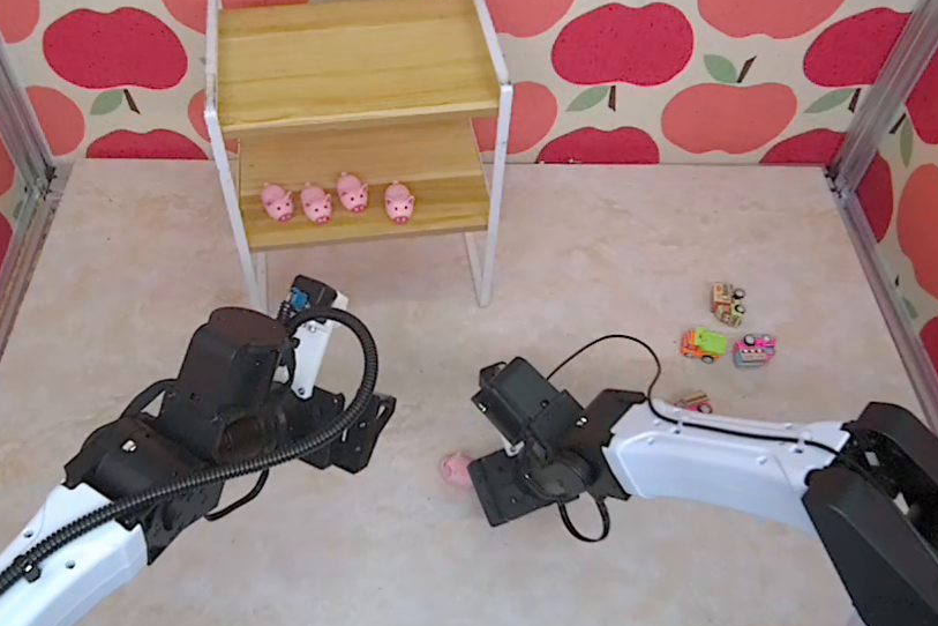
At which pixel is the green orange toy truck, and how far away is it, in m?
(705, 347), 1.014 m
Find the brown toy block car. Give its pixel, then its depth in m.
(728, 303), 1.056 m
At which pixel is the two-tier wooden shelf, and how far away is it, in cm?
(372, 117), 81.7 cm
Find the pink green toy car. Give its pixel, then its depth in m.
(751, 354), 1.008 m
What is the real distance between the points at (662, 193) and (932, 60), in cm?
37.1
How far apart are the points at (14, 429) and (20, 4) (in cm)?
52.3
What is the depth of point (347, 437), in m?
0.692
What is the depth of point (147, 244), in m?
1.150
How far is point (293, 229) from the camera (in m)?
0.952
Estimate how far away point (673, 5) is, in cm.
107.4
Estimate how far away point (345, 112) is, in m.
0.820
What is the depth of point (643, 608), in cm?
84.8
